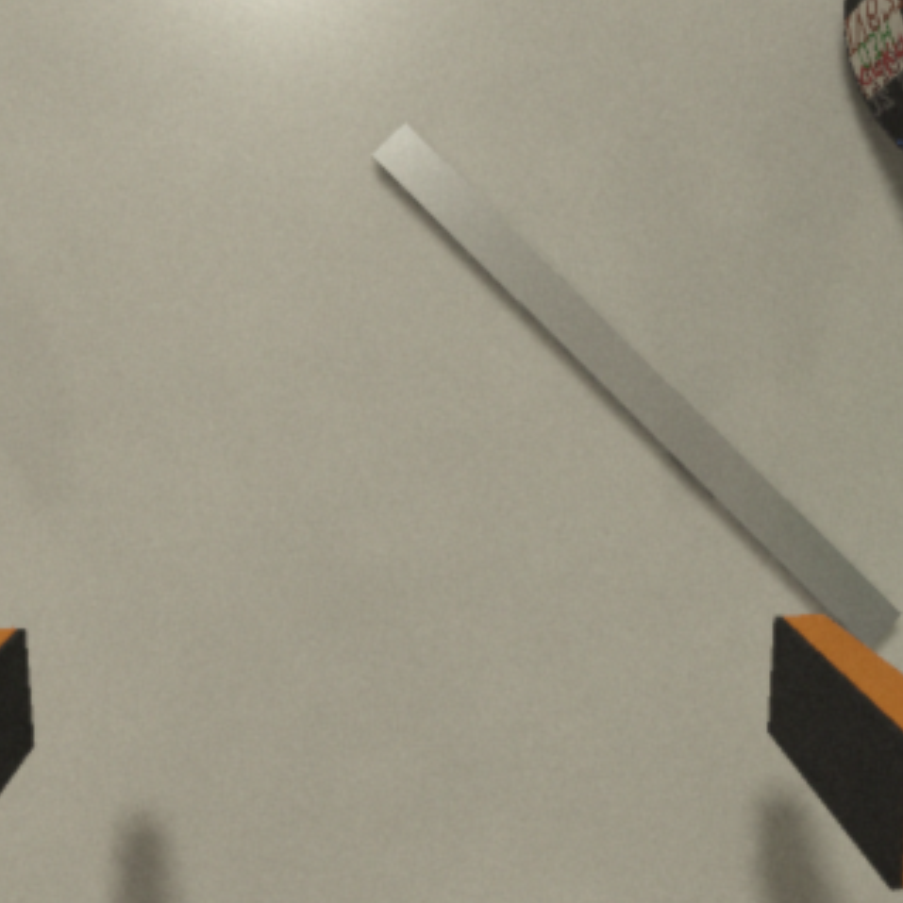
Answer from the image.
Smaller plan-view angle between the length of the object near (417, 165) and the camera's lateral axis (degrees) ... 46 deg
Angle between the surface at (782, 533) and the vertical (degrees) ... 89 deg
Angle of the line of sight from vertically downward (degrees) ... 3 deg
